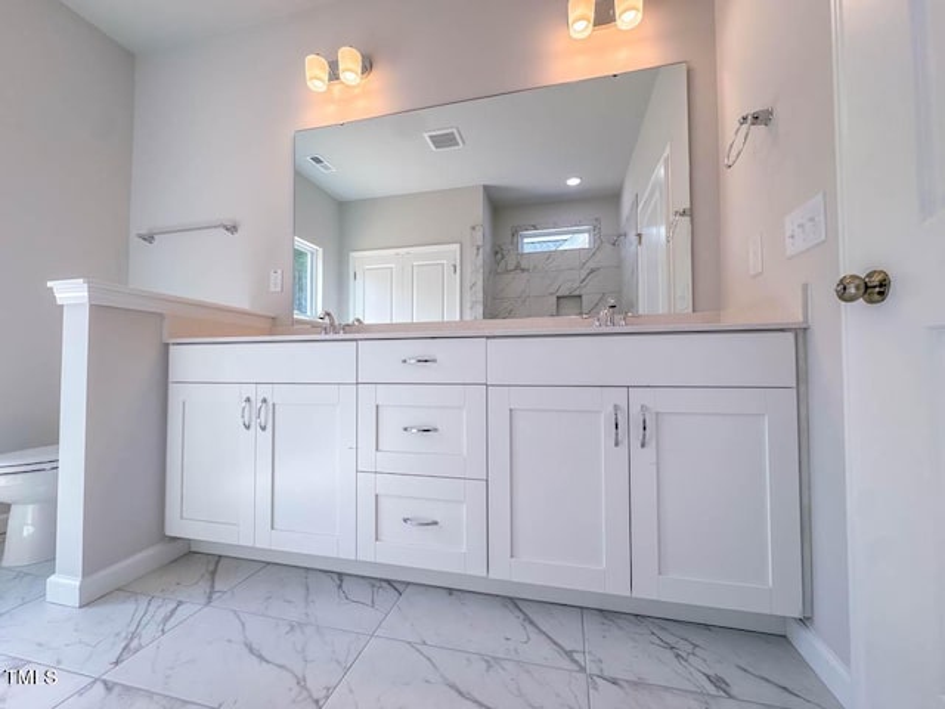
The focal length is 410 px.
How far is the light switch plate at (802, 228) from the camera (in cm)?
102.2
